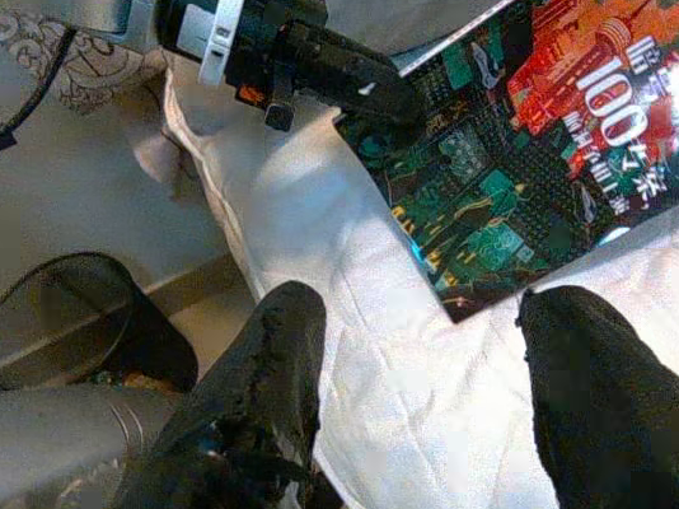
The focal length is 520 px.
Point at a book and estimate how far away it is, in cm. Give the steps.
Position in the image: (599, 97)
Edges: (500, 4), (627, 232)
Span in the image = sqrt((627 - 500)**2 + (232 - 4)**2) = 261 px
Physical span ~ 13.8 cm
Depth = focal length * physical span / span in the image = 520 * 13.8 / 261 = 27.5 cm
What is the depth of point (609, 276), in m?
0.292
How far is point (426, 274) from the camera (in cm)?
31.1
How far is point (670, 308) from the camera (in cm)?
27.6
